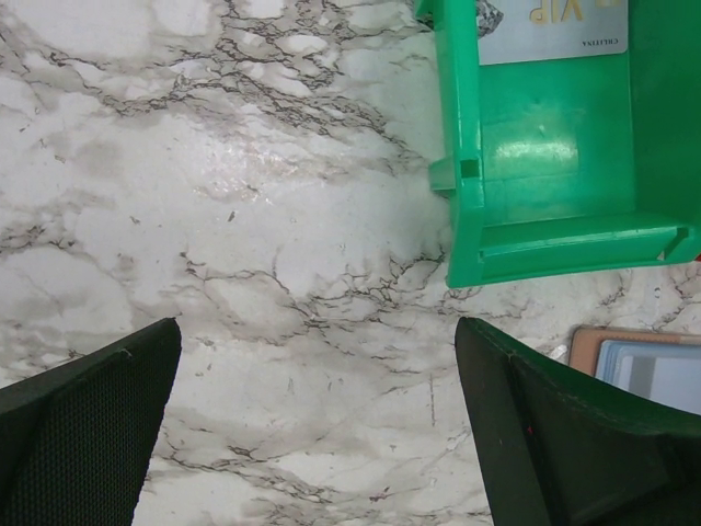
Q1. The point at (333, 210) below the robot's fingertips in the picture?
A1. No.

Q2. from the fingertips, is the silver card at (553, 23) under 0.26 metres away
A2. yes

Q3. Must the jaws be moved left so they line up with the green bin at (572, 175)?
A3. no

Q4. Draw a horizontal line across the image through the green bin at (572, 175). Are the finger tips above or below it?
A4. In the image, the finger tips are below the green bin at (572, 175).

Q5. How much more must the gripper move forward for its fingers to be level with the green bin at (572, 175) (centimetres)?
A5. Looks like 11.9 centimetres.

